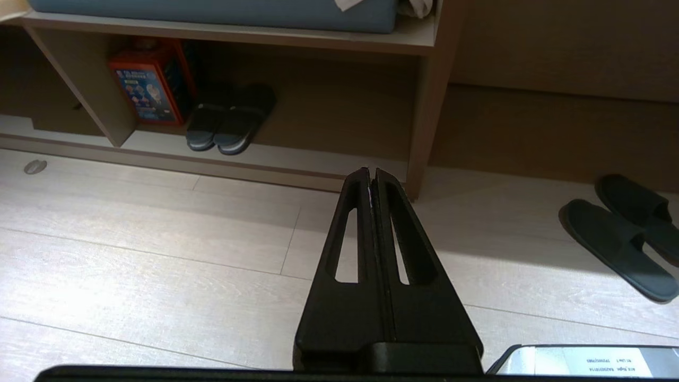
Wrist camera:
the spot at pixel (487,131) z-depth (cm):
104.8
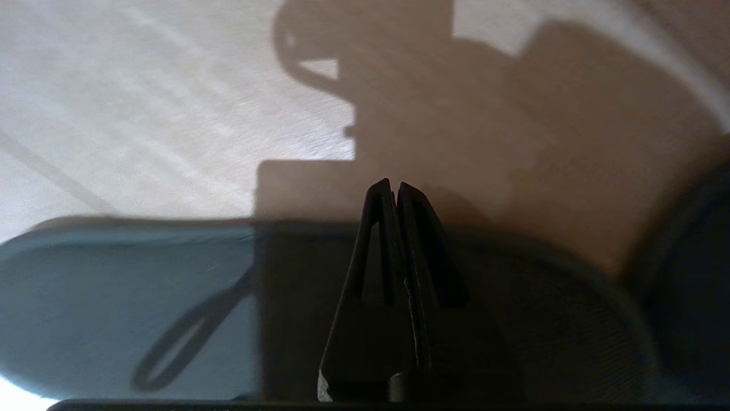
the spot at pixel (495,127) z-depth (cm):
13.5
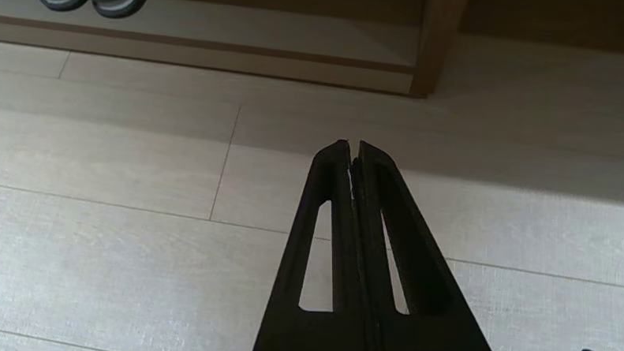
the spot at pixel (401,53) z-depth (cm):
75.5
